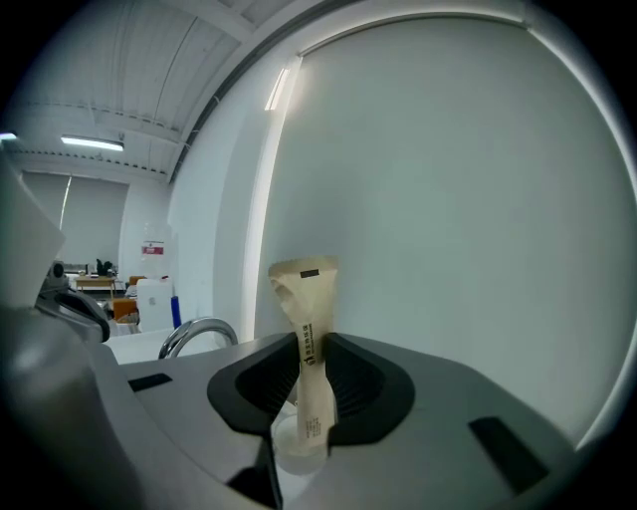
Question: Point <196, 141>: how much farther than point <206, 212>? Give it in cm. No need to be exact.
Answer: Looks like 50 cm.

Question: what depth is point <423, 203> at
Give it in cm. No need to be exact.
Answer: The camera is 26 cm from point <423, 203>.

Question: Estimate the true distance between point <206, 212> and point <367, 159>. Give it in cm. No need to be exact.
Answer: Around 57 cm, point to point.

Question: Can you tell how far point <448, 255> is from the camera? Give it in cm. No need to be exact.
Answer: That's 23 cm.

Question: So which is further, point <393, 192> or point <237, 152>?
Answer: The farther one is point <237, 152>.

